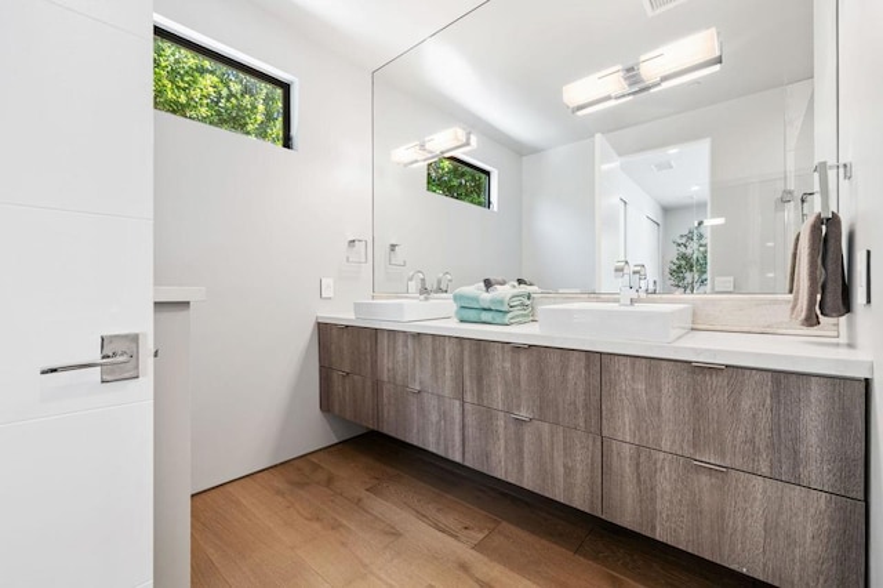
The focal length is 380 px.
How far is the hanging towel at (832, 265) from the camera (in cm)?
108.3
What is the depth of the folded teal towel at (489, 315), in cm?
182.1
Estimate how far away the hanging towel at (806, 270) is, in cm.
109.5
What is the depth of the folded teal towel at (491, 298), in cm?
181.2
